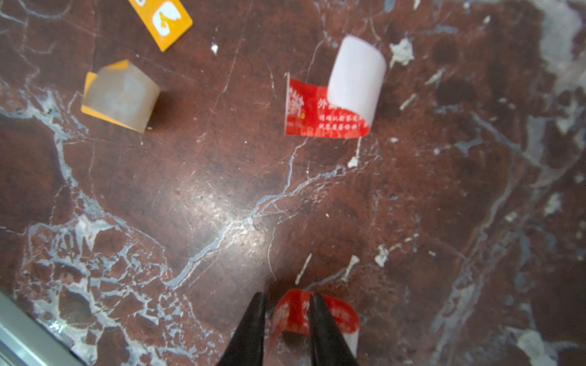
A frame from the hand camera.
Query: Operator question: is the curled red label at pixel (341, 313) to the gripper's left in this view?
(a) Yes
(b) No
Result: b
